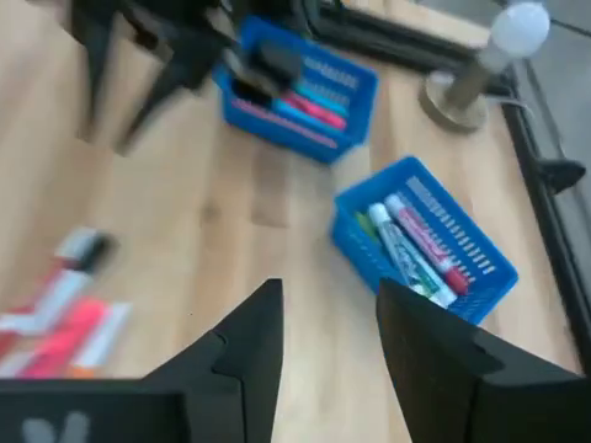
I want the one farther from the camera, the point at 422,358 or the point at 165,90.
point at 165,90

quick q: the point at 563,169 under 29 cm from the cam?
No

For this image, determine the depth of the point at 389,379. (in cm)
33.9

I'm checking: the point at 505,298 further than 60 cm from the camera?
No

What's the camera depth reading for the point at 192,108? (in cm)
41.3

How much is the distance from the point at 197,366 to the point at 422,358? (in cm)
4.3

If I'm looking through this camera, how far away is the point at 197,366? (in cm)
6.1

